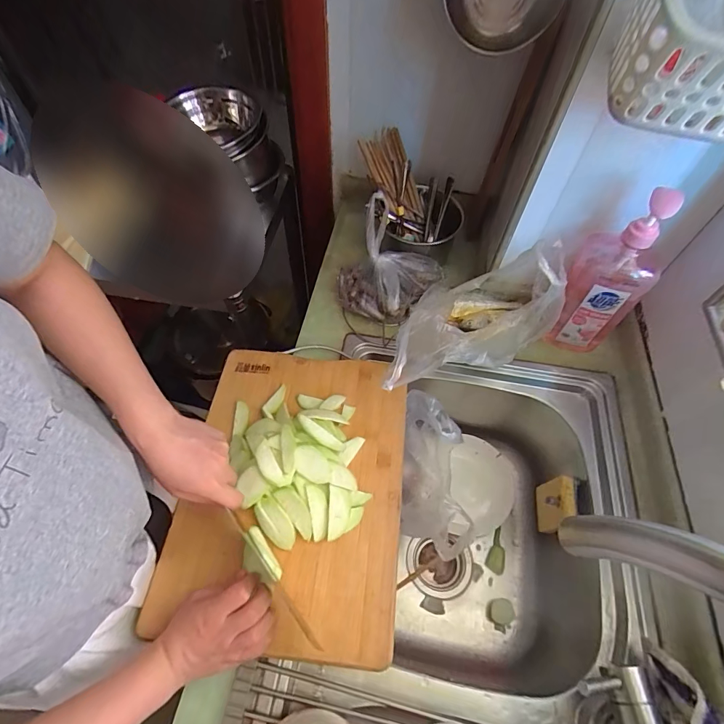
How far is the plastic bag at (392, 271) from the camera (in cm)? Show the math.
Opposite edges: (384, 196), (341, 304)
Real size ~ 19.2 cm
Size in pixels = sqrt((384 - 341)**2 + (304 - 196)**2) = 116 px
Focal length ~ 410 px
Distance = focal length * real size / size in pixels = 410 * 19.2 / 116 = 67.9 cm
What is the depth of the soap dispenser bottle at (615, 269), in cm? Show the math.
Opposite edges: (681, 193), (550, 342)
Real size ~ 28.2 cm
Size in pixels = sqrt((681 - 550)**2 + (342 - 193)**2) = 198 px
Distance = focal length * real size / size in pixels = 410 * 28.2 / 198 = 58.4 cm
